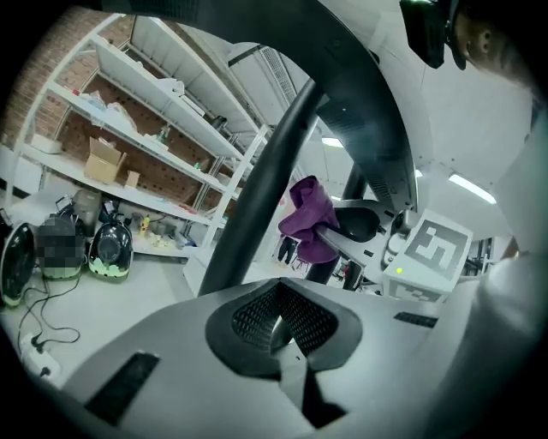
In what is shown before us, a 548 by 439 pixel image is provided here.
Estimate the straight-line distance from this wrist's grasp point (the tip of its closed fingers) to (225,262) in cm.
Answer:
7.0

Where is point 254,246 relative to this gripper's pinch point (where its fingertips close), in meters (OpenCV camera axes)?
(-0.032, -0.016, 0.041)

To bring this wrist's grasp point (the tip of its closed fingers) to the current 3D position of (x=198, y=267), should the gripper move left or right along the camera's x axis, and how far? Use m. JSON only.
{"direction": "left", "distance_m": 0.687}

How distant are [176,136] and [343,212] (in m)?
1.950

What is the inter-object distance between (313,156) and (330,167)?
1.844 ft

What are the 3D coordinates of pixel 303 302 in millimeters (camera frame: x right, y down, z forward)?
(19, 59, 77)

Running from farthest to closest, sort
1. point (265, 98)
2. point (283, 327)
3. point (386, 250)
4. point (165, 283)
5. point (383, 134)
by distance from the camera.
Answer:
1. point (265, 98)
2. point (165, 283)
3. point (283, 327)
4. point (386, 250)
5. point (383, 134)

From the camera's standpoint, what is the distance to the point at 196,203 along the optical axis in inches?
67.70

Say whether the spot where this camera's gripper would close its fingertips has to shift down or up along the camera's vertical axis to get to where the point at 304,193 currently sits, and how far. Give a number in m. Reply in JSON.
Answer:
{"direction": "up", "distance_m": 0.084}

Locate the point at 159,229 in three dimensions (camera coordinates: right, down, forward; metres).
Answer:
(-1.294, 0.159, 1.162)

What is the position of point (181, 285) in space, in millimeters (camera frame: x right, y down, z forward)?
(-863, 642, 948)

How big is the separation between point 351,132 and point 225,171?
220.1 centimetres

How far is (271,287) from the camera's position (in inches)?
3.66

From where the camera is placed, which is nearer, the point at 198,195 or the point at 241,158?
the point at 241,158

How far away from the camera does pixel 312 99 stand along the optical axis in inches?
5.92

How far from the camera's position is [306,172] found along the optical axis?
13.186 ft

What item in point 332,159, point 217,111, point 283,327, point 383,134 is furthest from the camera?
point 332,159

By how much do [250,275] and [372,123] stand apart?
1.179 m

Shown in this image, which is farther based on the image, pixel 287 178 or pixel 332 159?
pixel 332 159

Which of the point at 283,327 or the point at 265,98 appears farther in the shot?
the point at 265,98

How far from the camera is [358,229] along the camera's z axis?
193 mm

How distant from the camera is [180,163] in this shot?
3.014 ft

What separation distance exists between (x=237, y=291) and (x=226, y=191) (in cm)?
149.0

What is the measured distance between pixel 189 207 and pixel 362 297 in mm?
1717

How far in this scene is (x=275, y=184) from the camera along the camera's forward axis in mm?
151

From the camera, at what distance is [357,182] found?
0.880 ft

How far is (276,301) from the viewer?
9.7cm
